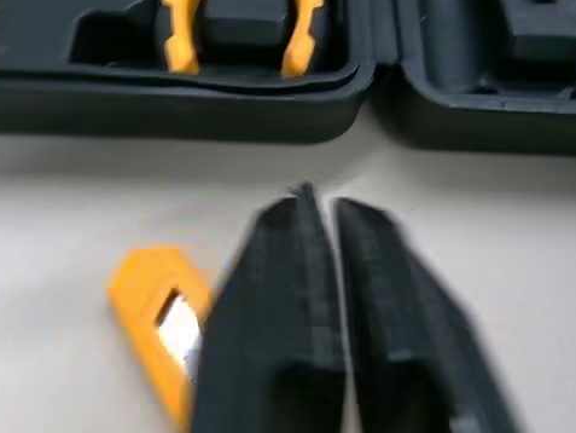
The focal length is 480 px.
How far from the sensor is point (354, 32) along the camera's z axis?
0.15m

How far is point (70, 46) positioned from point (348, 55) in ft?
0.28

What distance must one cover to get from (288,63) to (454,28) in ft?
0.21

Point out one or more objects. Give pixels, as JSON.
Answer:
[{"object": "knife", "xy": [156, 316]}]

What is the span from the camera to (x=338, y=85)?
13.9 cm

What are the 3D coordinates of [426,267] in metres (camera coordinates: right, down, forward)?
(0.021, 0.008, 0.071)

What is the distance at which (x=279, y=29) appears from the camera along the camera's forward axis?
15.4 cm

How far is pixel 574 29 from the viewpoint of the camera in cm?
15.7

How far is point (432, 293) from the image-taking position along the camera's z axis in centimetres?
6.6

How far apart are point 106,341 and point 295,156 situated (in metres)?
0.08

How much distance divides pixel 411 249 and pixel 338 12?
114mm

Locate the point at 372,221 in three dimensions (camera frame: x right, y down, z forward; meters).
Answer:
(0.014, 0.001, 0.079)

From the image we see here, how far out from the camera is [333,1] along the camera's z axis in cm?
16.2

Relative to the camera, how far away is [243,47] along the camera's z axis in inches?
6.17

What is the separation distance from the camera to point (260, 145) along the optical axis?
0.15 meters
